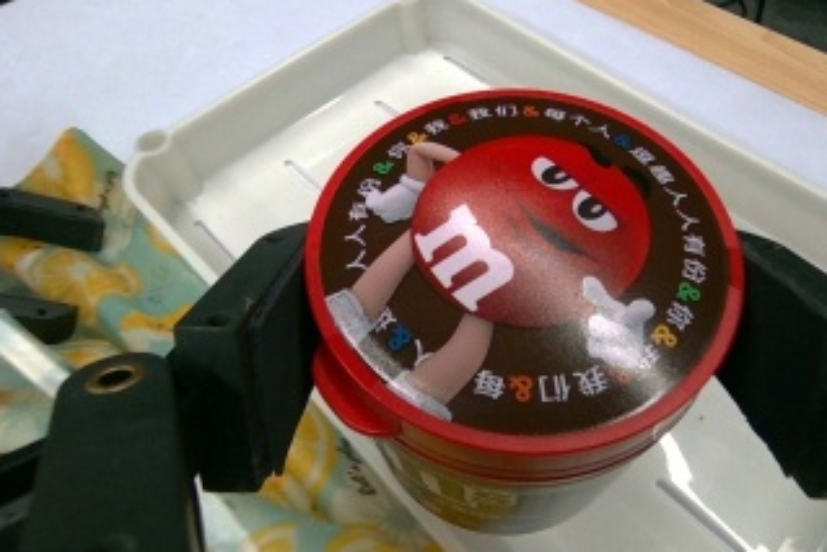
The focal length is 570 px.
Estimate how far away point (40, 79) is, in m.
0.35
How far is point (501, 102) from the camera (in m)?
0.10
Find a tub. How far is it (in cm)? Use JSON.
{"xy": [524, 281], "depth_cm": 8.1}
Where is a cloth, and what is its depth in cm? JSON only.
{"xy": [79, 260], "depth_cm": 23.4}
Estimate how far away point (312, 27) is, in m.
0.37
